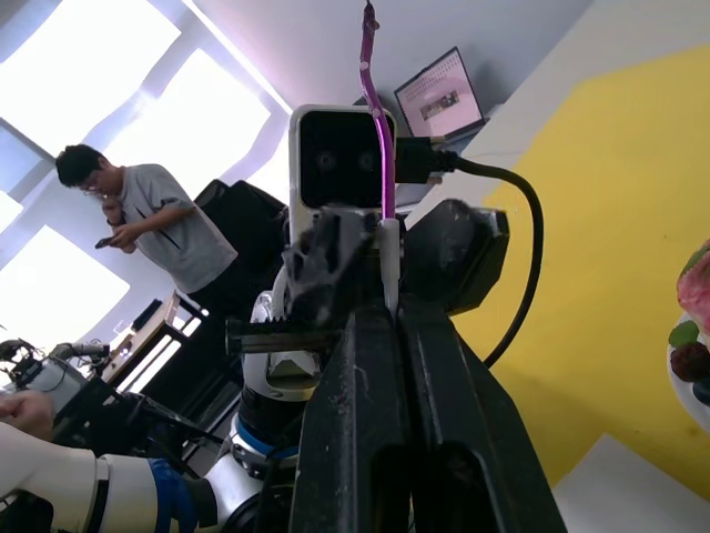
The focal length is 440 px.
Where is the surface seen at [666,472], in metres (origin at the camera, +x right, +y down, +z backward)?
(0.148, 0.100, -0.204)

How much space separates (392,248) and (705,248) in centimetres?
18.0

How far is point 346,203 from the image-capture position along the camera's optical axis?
0.609 feet

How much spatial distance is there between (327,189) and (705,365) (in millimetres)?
201

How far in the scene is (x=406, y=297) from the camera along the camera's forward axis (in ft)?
0.297

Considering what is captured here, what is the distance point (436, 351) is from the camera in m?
0.071

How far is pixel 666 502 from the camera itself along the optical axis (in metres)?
0.196

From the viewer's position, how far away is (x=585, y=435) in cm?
24.3

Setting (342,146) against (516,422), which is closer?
(516,422)

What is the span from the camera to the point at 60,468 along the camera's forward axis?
28.2 centimetres

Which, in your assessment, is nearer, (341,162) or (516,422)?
(516,422)

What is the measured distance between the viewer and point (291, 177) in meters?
0.184

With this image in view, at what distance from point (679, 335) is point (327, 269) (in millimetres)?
223

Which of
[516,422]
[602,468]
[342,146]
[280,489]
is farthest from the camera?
[280,489]

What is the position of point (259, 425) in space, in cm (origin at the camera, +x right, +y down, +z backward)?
(-6.6, 11.2, -29.9)

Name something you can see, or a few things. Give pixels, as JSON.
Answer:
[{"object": "standing person", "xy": [156, 228]}]

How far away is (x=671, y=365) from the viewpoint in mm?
227
